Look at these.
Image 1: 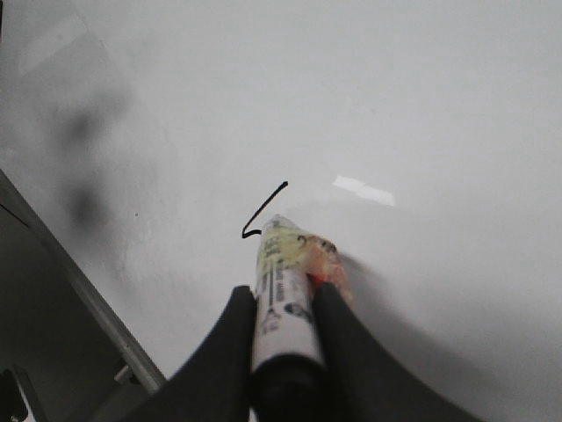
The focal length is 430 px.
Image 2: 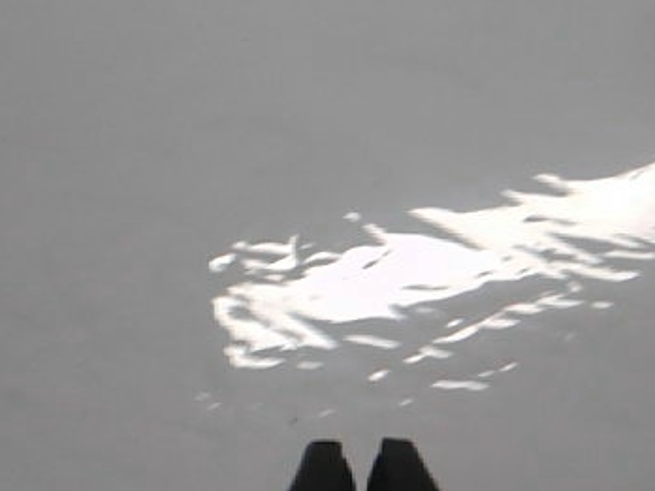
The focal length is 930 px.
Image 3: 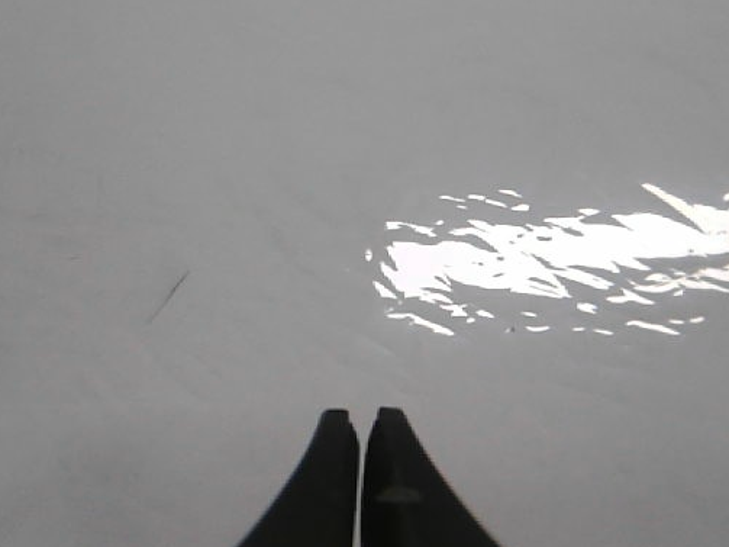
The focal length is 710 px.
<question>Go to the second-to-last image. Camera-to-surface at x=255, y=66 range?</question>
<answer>236 mm</answer>
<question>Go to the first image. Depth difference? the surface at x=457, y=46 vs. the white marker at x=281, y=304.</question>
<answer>54 mm</answer>
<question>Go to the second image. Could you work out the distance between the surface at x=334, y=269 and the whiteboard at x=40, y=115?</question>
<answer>82 mm</answer>
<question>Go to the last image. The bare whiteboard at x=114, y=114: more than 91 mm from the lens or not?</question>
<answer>yes</answer>
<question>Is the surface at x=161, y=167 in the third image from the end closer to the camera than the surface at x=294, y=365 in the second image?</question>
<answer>no</answer>
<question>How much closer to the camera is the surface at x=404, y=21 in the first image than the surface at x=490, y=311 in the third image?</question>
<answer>25 mm</answer>
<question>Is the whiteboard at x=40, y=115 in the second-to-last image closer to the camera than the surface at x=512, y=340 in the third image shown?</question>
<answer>no</answer>
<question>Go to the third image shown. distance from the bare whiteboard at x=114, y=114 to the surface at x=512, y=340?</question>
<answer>135 mm</answer>
